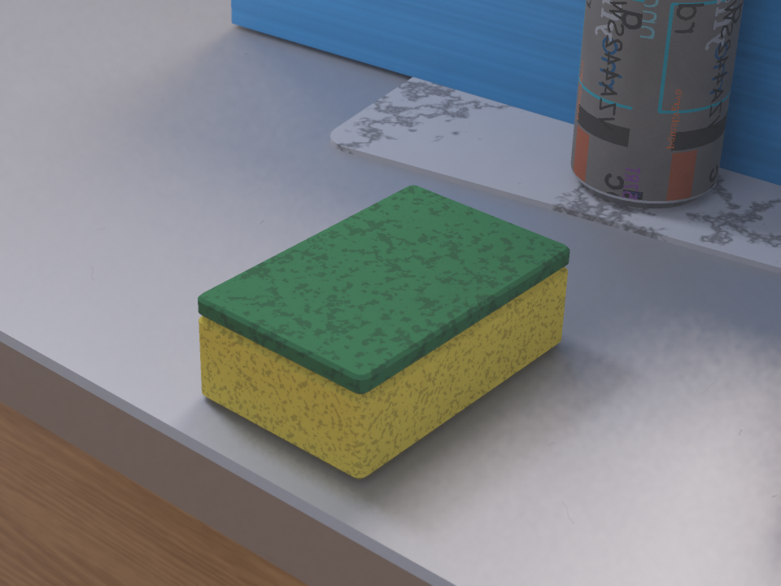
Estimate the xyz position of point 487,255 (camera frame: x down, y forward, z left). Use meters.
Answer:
(-0.011, 0.458, -0.028)

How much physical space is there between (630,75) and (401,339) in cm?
16.1

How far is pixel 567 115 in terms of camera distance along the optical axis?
615 millimetres

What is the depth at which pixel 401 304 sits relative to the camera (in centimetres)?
43.3

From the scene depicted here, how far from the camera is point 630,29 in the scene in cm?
52.1

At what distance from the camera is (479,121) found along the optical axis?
24.22 inches

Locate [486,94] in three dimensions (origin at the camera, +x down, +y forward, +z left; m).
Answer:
(-0.080, 0.634, -0.039)

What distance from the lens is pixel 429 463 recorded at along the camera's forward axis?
16.82 inches

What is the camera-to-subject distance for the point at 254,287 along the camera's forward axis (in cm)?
43.9

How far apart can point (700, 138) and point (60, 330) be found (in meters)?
0.226

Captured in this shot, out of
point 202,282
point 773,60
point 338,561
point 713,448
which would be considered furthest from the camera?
point 773,60

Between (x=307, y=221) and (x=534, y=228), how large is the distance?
0.258 feet

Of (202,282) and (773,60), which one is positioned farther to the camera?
(773,60)

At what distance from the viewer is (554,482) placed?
42.2 cm

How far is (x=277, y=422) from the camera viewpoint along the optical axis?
431mm

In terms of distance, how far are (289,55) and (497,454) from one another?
0.959ft

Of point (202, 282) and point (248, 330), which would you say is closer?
point (248, 330)
